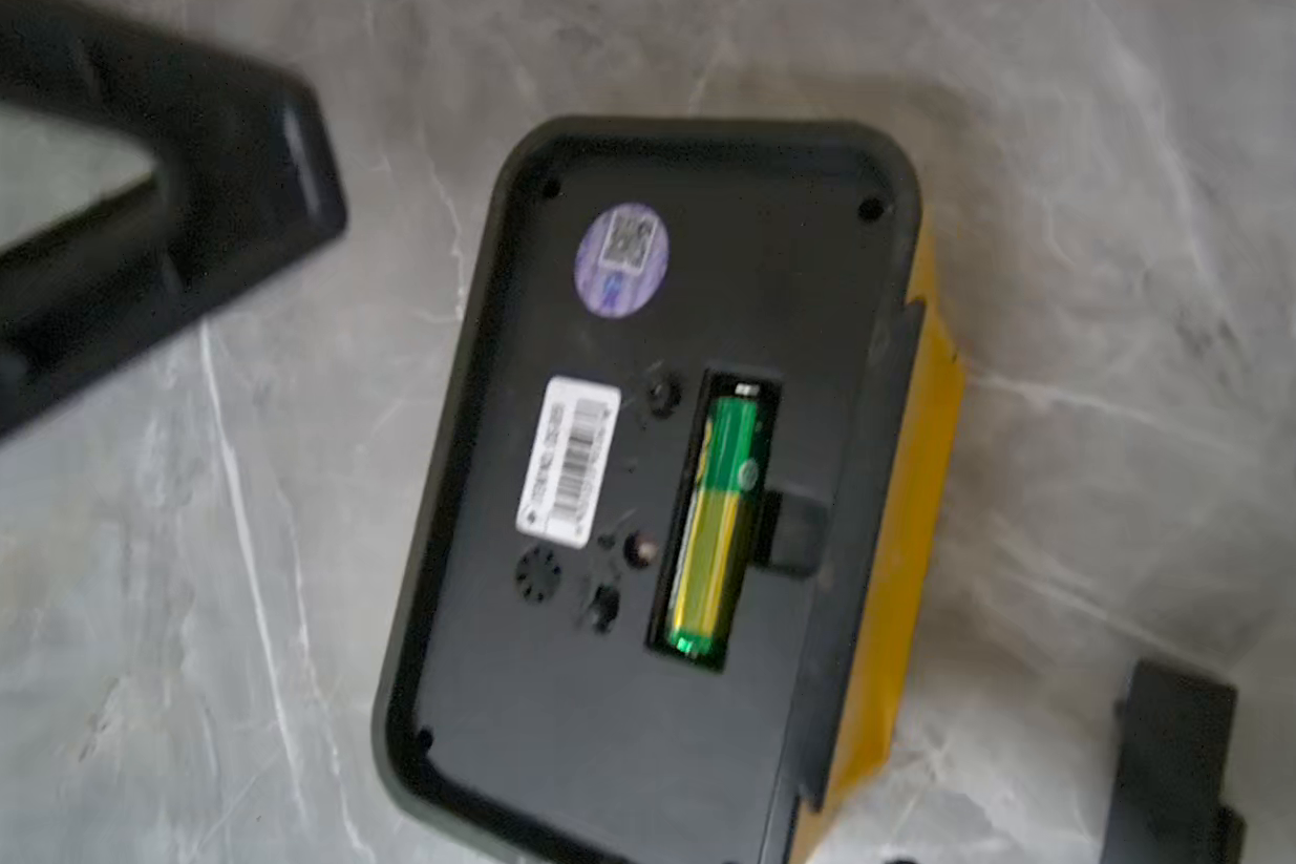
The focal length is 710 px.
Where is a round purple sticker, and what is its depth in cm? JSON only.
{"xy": [625, 247], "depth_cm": 15.4}
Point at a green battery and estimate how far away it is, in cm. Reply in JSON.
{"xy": [709, 566], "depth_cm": 14.0}
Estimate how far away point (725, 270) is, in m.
0.14
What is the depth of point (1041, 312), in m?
0.16
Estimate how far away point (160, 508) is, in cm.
25.5
